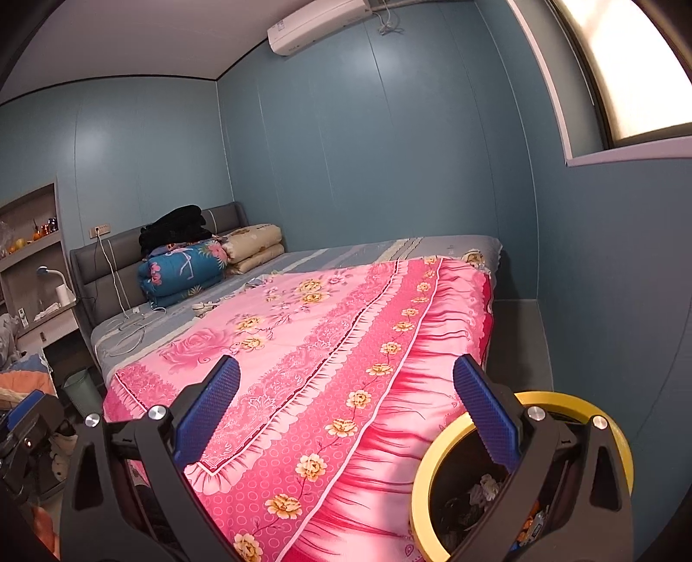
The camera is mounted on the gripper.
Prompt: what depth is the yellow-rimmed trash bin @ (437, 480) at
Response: approx. 0.24 m

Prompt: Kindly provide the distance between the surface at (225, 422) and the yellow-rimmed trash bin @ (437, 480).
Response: approx. 0.42 m

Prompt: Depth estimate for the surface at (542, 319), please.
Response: approx. 1.25 m

